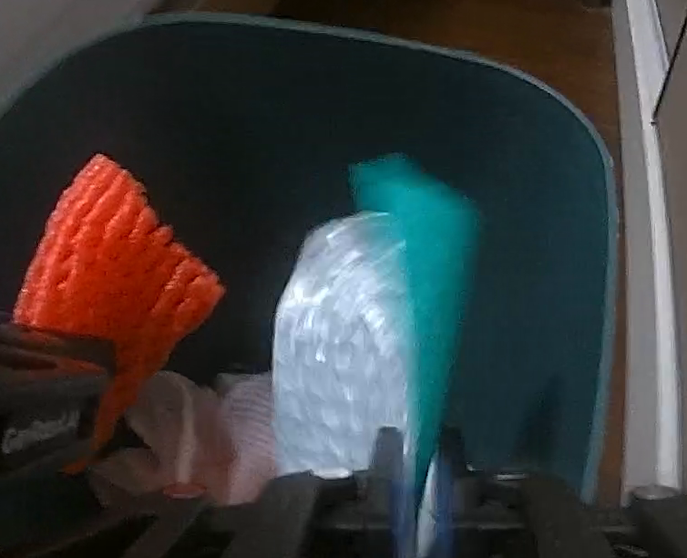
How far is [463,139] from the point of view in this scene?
0.885 ft

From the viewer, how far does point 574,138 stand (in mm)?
223

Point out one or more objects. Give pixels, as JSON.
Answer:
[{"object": "clear bubble-wrap bag", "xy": [343, 346]}]

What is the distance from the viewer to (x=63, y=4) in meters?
0.45

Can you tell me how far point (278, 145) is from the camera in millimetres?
302

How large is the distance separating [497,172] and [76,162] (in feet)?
0.57

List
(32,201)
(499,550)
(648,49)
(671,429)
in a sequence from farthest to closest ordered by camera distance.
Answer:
(648,49) > (671,429) > (32,201) > (499,550)

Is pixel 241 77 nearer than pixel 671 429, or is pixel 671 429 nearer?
pixel 241 77

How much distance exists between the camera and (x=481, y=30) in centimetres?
105.3

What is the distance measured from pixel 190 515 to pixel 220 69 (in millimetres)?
232

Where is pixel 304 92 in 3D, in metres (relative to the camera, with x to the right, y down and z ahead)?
(-0.017, -0.079, 0.280)

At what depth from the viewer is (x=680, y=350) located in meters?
0.52

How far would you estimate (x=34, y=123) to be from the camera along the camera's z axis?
24.2 cm

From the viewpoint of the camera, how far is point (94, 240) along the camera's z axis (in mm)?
187

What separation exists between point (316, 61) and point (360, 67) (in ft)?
0.06

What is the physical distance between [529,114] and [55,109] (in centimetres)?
18.7

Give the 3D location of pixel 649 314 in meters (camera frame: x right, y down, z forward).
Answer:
(0.294, 0.034, 0.605)

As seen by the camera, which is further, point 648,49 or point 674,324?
point 648,49
